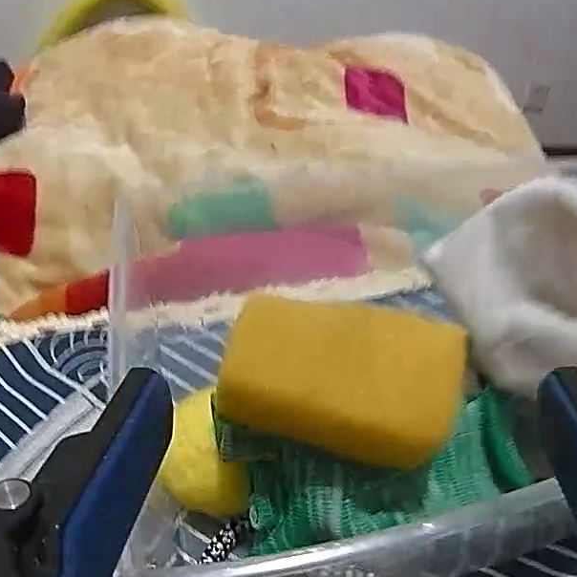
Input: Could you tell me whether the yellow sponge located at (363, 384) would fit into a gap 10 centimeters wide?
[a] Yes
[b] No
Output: a
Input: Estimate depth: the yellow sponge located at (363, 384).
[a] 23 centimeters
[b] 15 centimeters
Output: b
